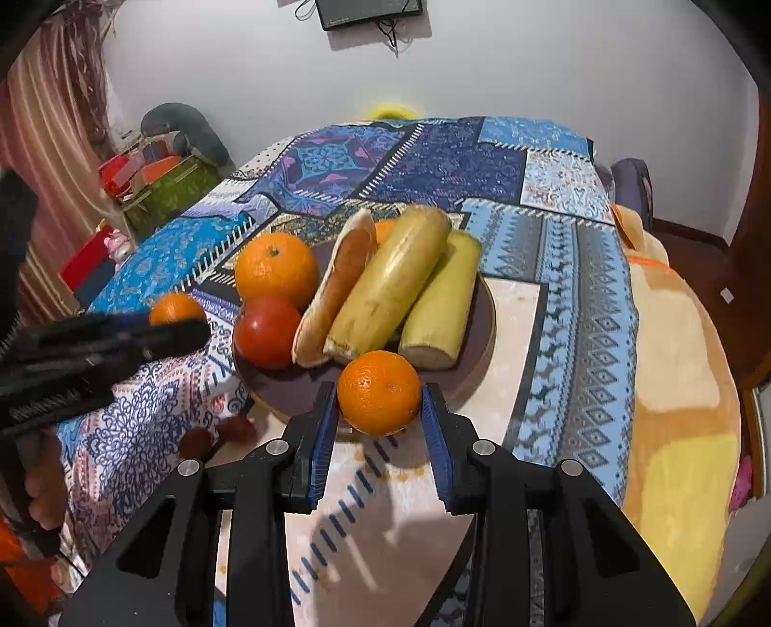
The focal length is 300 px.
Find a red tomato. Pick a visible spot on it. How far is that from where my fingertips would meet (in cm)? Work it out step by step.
Where the fingertips would meet: pixel (379, 401), depth: about 12.9 cm
Red tomato: pixel (266, 325), depth: about 17.1 cm
Forward = object depth - fingertip depth = 17.1 - 12.9 = 4.2 cm
Right of the fingertips: about -6.7 cm
Down from the fingertips: about -3.3 cm
Distance = sqrt(forward^2 + right^2 + down^2) = sqrt(4.2^2 + (-6.7)^2 + (-3.3)^2) = 8.6 cm
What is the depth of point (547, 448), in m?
0.139
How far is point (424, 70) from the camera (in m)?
0.864
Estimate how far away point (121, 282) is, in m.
0.304
